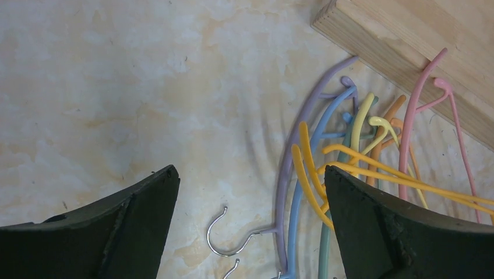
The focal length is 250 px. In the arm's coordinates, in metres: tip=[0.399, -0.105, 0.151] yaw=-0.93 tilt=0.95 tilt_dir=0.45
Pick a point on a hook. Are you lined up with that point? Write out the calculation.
Hook: at (254, 232)
Going straight down, the gripper lands at: (220, 163)
Error right in the image ≈ 0.042 m
Error up in the image ≈ -0.080 m
Image right, in the arm's axes = (cos(yaw), sin(yaw)) = (cos(-0.93), sin(-0.93)) = (0.598, -0.802)
Image up, in the arm's axes = (-sin(yaw), cos(yaw)) = (0.802, 0.598)
Move = error right × image right + error up × image up = 0.042 × (0.598, -0.802) + (-0.080) × (0.802, 0.598) = (-0.039, -0.082) m
New position = tip + move = (0.399, -0.105) + (-0.039, -0.082) = (0.360, -0.187) m
Length of the move = √((-0.039)² + (-0.082)²) = 0.091 m
Lined up (within 0.02 m)? 0.091 ≥ 0.02, so no
